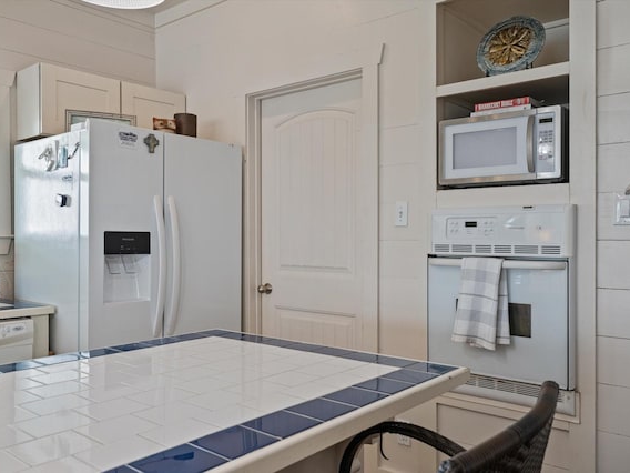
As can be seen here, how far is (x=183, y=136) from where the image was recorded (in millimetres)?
3072

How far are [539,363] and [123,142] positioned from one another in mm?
2113

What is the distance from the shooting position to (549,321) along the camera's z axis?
2063 millimetres

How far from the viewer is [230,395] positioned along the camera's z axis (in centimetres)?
115

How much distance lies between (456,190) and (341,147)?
0.77m

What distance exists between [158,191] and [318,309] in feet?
3.44

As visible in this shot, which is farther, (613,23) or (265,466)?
(613,23)

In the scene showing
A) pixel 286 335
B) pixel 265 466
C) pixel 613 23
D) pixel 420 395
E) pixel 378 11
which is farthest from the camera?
pixel 286 335

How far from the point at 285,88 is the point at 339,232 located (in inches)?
34.6

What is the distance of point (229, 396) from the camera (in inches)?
44.9

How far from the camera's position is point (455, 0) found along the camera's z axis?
246cm

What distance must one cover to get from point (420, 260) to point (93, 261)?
1.52 meters

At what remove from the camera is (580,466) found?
2.04 meters

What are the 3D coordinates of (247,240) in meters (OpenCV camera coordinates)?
(-0.40, 0.02, 3.31)

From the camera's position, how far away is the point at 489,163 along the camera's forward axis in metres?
2.26

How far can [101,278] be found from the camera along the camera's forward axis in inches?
104

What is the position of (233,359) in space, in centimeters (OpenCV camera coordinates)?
(-22, 33, 150)

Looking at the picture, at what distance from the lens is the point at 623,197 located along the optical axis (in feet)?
6.48

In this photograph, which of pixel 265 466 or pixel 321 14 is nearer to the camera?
pixel 265 466

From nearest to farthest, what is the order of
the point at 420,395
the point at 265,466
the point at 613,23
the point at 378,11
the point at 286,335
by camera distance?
the point at 265,466
the point at 420,395
the point at 613,23
the point at 378,11
the point at 286,335

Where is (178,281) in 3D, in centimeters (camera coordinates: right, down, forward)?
(-71, 23, 290)

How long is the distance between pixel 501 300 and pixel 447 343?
13.2 inches

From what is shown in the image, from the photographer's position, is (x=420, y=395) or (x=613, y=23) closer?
(x=420, y=395)
